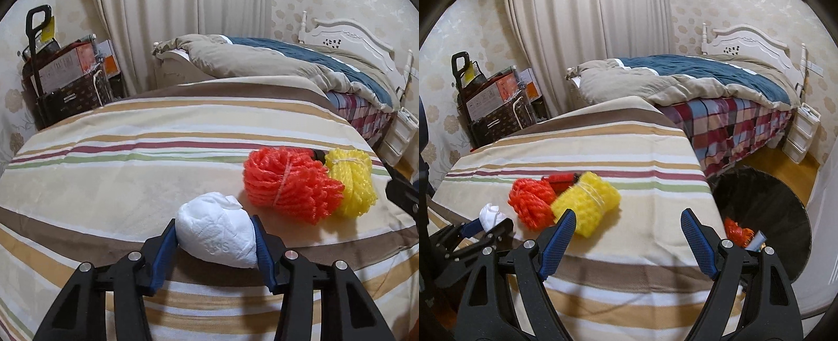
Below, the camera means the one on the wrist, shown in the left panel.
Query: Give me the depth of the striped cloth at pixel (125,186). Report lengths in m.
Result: 0.163 metres, roughly.
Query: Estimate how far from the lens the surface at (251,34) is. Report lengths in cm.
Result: About 170.6 centimetres.
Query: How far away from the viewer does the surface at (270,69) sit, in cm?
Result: The depth is 35.9 centimetres.
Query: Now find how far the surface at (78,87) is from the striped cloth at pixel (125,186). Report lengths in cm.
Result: The distance is about 93.0 centimetres.
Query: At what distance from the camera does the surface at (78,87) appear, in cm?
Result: That's 67.4 centimetres.
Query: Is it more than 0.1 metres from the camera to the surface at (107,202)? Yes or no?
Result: Yes.
